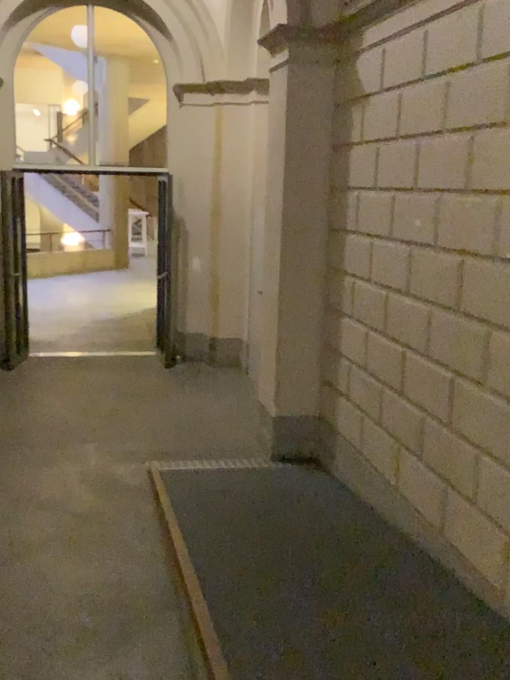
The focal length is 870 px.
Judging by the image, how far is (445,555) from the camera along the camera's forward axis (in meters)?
4.34

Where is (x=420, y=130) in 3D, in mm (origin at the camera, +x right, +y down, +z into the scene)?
(864, -1098, 4611)

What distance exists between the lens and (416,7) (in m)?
4.63

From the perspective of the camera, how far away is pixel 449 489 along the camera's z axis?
14.0 feet

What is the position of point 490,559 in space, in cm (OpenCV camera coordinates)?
(101, 95, 383)

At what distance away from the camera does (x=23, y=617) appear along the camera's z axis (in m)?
4.06

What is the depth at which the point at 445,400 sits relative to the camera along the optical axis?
4.31m

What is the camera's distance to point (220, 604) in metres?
3.72

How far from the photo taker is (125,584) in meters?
4.44

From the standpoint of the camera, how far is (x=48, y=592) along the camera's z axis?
4.31 meters

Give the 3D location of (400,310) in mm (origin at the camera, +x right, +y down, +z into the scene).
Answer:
(803, -165, 4891)

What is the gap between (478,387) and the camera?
13.0 feet
